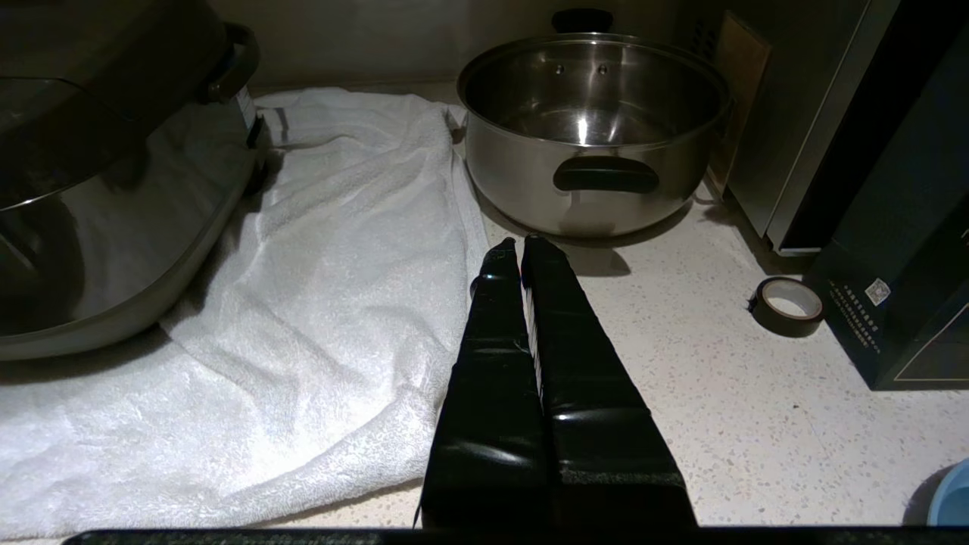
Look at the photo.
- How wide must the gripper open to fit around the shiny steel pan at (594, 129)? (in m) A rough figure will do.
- 0.21 m.
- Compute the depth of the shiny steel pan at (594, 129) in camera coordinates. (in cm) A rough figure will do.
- 56 cm.
